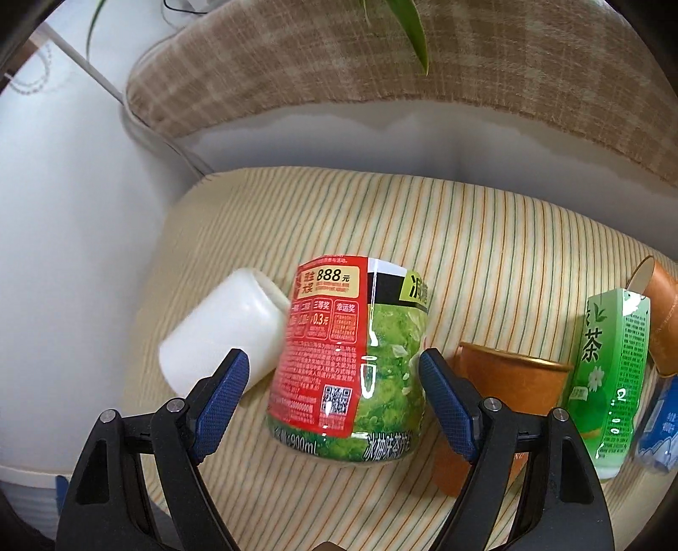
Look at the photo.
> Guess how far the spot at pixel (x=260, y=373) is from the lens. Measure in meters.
0.153 m
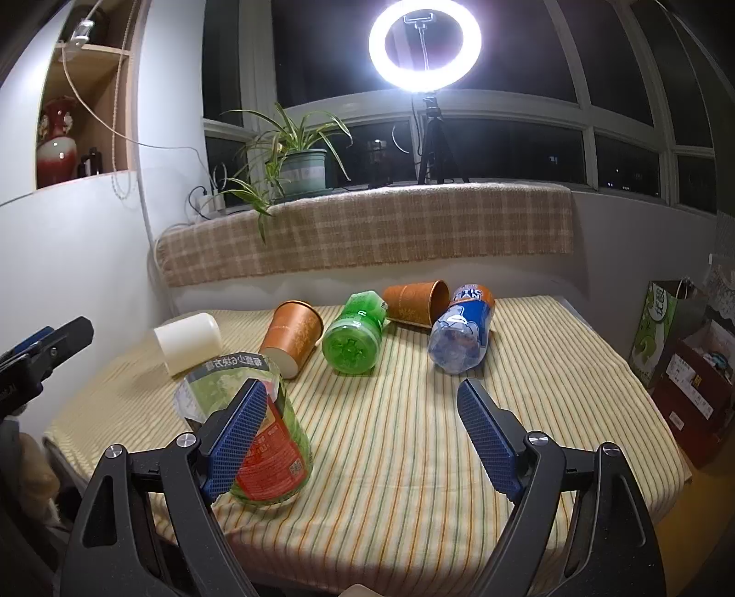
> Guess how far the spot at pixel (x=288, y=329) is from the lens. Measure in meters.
0.323 m
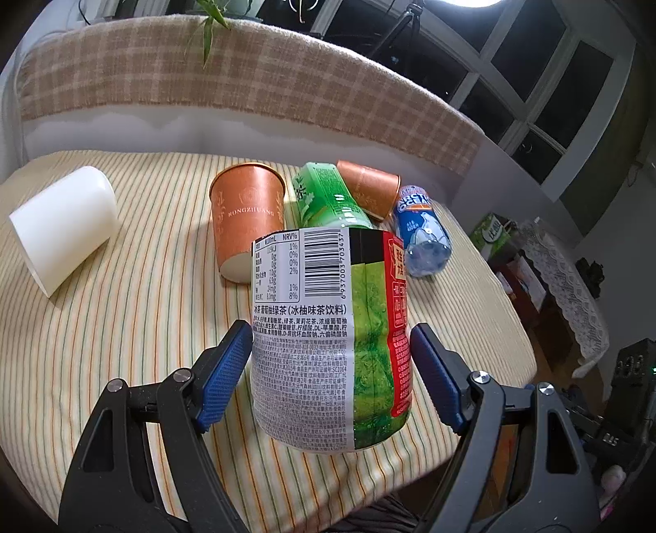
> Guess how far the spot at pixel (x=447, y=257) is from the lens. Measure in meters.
0.271 m
